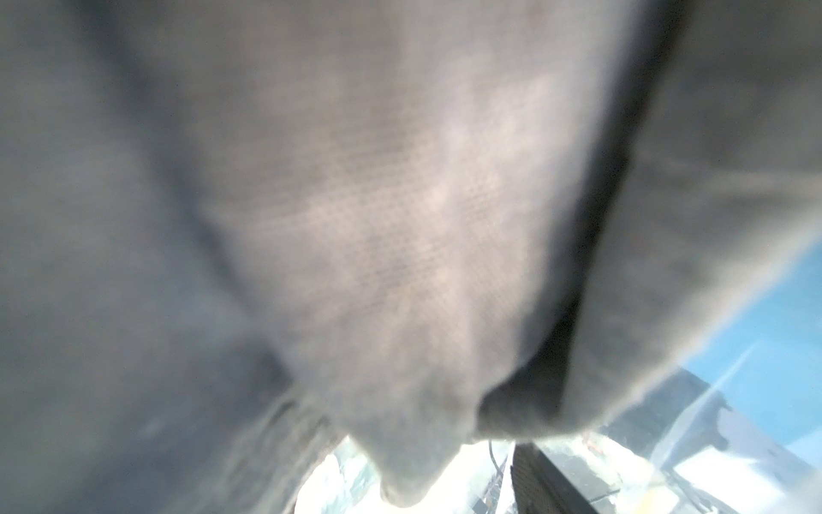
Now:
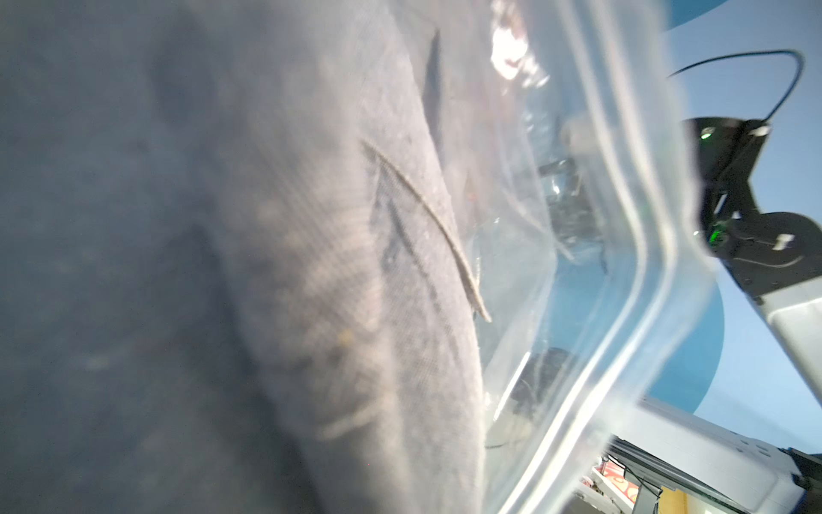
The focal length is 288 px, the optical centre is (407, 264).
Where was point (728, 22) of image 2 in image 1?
out of view
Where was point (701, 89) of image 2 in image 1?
out of view
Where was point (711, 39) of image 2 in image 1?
out of view
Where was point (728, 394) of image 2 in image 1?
out of view
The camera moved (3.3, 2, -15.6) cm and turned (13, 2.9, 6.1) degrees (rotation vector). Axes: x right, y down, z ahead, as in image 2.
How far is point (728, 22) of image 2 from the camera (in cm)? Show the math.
Match in image 1: out of view, so can't triangulate
Estimated depth ≈ 43.5 cm
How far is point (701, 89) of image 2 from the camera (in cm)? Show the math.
Match in image 1: out of view, so can't triangulate
Estimated depth ≈ 47.0 cm
